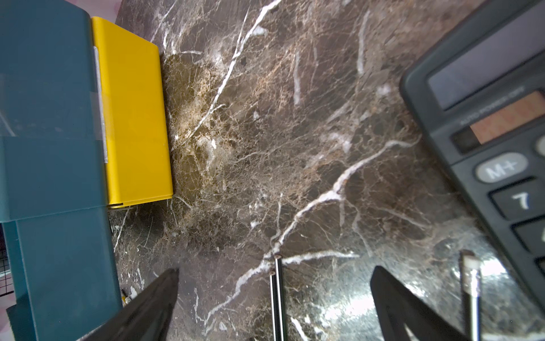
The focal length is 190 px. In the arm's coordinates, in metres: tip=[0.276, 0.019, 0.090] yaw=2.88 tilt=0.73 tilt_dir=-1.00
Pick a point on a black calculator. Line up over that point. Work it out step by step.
Black calculator: at (474, 87)
Going straight down, the gripper lands at: (323, 235)
Error right in the image ≈ 0.082 m
Error up in the image ≈ 0.088 m
Image right, in the arm's axes = (cos(yaw), sin(yaw)) = (cos(2.88), sin(2.88)) = (-0.966, 0.259)
Image up, in the arm's axes = (-sin(yaw), cos(yaw)) = (-0.259, -0.966)
Move = error right · image right + error up · image up = 0.082 · (-0.966, 0.259) + 0.088 · (-0.259, -0.966) = (-0.102, -0.064) m
New position = tip + move = (0.276, 0.019) + (-0.102, -0.064) = (0.174, -0.045) m
Length of the move = √((-0.102)² + (-0.064)²) = 0.120 m
Lined up to begin with (within 0.02 m)? 0.120 ≥ 0.02, so no
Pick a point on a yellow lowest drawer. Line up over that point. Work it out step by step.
Yellow lowest drawer: at (137, 160)
Going straight down, the gripper lands at: (323, 235)
Error right in the image ≈ -0.206 m
Error up in the image ≈ 0.062 m
Image right, in the arm's axes = (cos(yaw), sin(yaw)) = (cos(2.88), sin(2.88)) = (-0.966, 0.259)
Image up, in the arm's axes = (-sin(yaw), cos(yaw)) = (-0.259, -0.966)
Move = error right · image right + error up · image up = -0.206 · (-0.966, 0.259) + 0.062 · (-0.259, -0.966) = (0.183, -0.113) m
New position = tip + move = (0.276, 0.019) + (0.183, -0.113) = (0.459, -0.094) m
Length of the move = √(0.183² + (-0.113)²) = 0.215 m
Lined up to begin with (within 0.02 m)? 0.215 ≥ 0.02, so no
